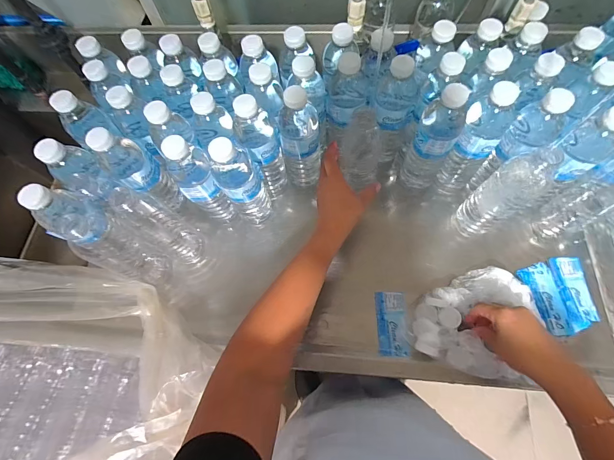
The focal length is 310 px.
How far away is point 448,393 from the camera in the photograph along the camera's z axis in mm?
1285

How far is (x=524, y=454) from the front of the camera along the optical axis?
1.128m

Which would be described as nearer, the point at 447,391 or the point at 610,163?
the point at 610,163

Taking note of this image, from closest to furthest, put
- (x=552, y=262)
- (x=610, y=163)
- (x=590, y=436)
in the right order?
(x=590, y=436), (x=610, y=163), (x=552, y=262)

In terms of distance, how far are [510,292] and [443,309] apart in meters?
0.101

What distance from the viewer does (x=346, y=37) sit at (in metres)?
0.451

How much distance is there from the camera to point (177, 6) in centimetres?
68.3

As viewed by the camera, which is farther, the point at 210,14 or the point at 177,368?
the point at 210,14

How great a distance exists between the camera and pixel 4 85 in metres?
0.713

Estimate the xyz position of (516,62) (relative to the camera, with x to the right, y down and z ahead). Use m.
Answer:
(0.309, -0.248, 0.456)

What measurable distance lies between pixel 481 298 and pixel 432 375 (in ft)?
0.457

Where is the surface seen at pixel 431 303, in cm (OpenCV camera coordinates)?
(19.2, 11.3, 47.5)

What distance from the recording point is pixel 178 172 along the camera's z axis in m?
0.425

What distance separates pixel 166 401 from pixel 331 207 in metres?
0.327

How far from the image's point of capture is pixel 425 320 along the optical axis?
464 mm

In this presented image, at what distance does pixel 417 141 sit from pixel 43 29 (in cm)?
69.7

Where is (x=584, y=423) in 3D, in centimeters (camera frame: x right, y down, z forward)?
(29.3, 20.5, 32.5)

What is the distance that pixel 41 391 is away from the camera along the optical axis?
21.61 inches

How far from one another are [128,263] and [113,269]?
6.2cm

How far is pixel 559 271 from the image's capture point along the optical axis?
1.636ft

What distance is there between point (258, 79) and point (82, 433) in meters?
0.696

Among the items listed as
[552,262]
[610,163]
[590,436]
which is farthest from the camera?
[552,262]

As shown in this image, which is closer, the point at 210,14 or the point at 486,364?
the point at 486,364
